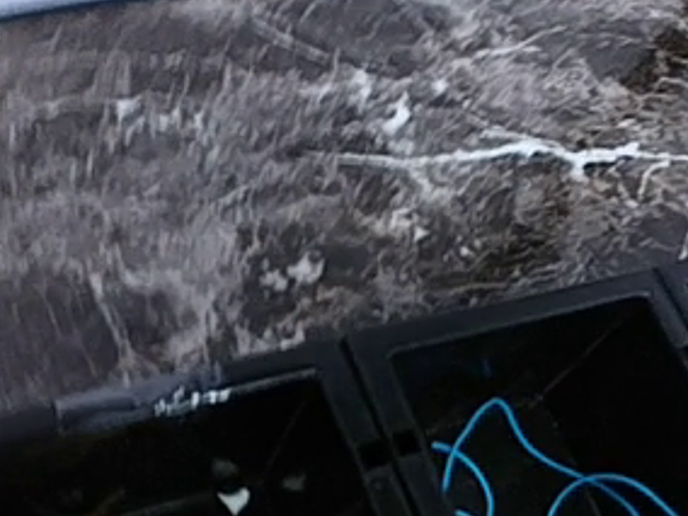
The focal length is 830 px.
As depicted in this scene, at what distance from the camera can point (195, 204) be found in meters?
0.333

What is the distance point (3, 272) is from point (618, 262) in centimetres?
27.5

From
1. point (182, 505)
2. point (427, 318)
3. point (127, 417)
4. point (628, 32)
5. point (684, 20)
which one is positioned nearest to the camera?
point (127, 417)

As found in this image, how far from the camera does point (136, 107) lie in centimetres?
35.5

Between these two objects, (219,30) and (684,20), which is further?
(684,20)

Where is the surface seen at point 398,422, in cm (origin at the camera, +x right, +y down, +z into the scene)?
(1.4, 4.2, 21.0)

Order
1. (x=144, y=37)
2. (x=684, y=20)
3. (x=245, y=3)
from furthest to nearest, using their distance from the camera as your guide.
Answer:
1. (x=684, y=20)
2. (x=245, y=3)
3. (x=144, y=37)

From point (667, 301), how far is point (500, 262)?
0.344 ft

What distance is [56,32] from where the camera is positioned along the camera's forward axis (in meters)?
0.369

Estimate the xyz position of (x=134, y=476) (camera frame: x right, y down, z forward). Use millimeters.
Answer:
(-59, 60, 222)

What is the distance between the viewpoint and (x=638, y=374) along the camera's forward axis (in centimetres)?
27.2

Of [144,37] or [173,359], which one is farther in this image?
[144,37]

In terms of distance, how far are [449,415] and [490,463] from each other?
31mm

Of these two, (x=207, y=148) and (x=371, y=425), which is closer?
(x=371, y=425)

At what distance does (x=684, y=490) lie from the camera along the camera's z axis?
257 mm

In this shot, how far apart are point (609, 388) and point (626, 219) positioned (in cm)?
14.6

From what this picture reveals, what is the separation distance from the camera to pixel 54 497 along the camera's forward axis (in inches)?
8.26

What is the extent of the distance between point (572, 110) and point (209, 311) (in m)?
0.243

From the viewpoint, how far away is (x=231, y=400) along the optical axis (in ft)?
0.672

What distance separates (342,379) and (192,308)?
0.353 feet

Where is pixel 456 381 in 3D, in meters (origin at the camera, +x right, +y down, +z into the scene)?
(0.035, 0.039, 0.257)

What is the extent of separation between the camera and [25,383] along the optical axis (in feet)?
0.887

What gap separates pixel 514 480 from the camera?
0.970ft
